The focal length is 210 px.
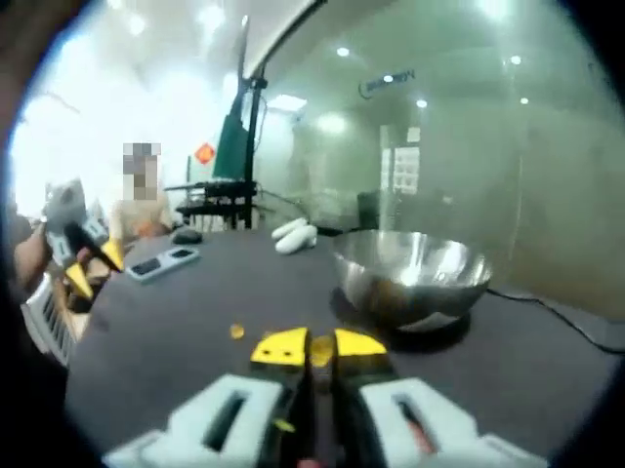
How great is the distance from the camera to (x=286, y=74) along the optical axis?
1.082 m

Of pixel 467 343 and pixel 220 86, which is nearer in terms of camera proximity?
pixel 467 343

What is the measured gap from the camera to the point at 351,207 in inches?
29.91

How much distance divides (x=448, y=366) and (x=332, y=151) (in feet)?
2.681

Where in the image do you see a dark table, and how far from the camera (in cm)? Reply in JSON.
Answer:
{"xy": [176, 313], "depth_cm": 20.3}

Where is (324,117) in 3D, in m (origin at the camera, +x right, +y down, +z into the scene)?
(0.015, -0.525, 0.806)

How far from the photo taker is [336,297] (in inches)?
11.35

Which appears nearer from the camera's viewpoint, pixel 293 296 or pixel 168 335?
pixel 168 335

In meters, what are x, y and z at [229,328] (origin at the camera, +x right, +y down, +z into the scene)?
(-0.106, 0.107, 0.201)

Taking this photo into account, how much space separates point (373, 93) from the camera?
0.563m

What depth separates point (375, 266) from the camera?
0.297m

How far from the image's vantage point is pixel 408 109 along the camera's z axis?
1.561ft

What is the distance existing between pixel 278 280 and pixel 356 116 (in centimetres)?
63.5

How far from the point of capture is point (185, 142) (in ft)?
9.925

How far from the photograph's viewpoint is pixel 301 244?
19.26 inches

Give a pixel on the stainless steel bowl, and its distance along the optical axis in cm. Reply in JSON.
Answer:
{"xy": [411, 272], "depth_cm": 28.3}

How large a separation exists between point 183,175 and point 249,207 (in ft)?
11.484

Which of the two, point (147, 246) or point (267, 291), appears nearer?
point (267, 291)

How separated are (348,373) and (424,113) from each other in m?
0.603
